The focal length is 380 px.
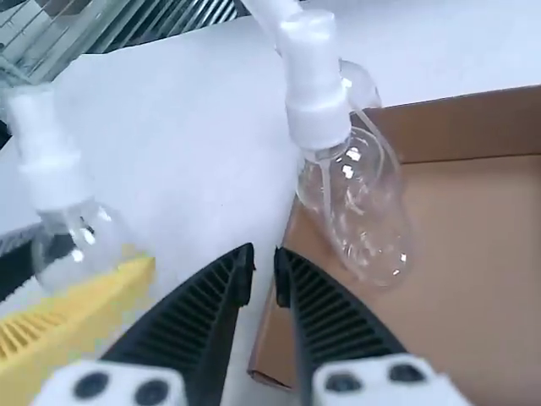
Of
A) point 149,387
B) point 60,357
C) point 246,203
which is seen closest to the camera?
point 149,387

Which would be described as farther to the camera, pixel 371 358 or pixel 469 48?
pixel 469 48

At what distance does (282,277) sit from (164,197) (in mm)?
247

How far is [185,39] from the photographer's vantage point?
20.85 inches

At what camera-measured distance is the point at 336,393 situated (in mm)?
71

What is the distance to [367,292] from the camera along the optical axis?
0.231 meters

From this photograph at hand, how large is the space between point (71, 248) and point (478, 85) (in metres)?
0.286

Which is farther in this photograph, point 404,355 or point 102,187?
point 102,187

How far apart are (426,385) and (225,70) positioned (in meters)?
0.418

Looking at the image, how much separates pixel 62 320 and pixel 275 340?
0.098 meters

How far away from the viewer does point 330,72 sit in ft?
0.480

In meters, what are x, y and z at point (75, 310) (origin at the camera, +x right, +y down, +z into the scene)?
(-0.074, 0.040, 0.141)

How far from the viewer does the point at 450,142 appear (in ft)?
0.815

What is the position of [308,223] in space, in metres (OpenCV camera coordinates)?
(0.018, 0.012, 0.233)

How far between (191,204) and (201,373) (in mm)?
253

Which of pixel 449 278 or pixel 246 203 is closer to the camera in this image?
pixel 449 278

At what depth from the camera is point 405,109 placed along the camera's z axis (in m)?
0.238

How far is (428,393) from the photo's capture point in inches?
2.75

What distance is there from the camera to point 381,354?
84 mm

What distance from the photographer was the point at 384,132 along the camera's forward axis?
25.5 cm

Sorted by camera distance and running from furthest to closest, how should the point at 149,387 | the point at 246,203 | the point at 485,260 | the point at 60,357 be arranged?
1. the point at 246,203
2. the point at 485,260
3. the point at 60,357
4. the point at 149,387

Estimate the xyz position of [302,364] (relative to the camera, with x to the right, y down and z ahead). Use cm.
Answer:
(0.5, 3.6, 8.5)

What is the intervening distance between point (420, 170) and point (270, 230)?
114 mm
